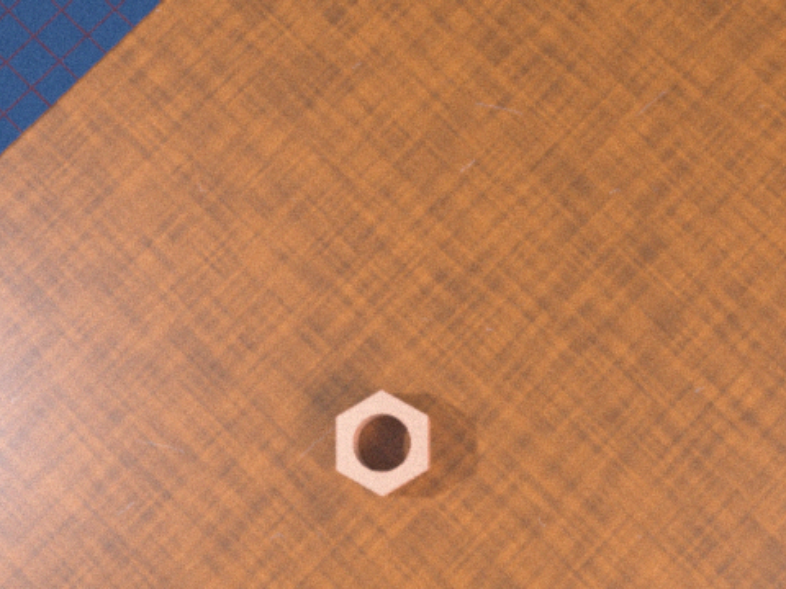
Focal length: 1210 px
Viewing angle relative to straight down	10°
